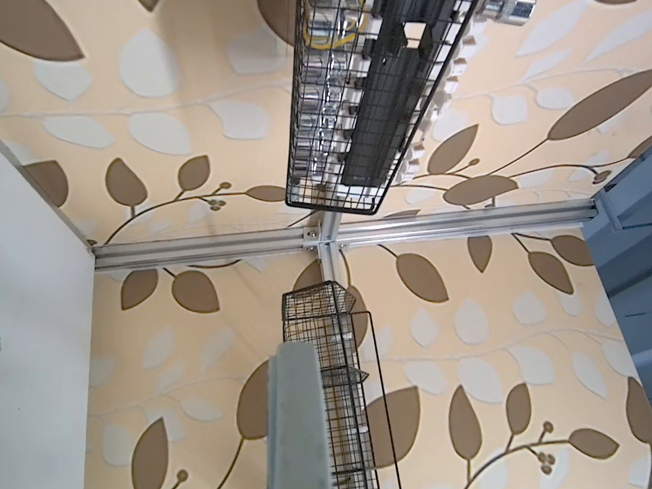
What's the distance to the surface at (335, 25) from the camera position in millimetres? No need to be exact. about 267 mm
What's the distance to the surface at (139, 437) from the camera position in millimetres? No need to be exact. about 669 mm
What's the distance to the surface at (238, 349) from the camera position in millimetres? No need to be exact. about 748 mm
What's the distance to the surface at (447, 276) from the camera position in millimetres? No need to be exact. about 845 mm
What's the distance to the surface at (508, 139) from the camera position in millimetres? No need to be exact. about 696 mm
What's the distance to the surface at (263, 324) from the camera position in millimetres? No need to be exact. about 772 mm
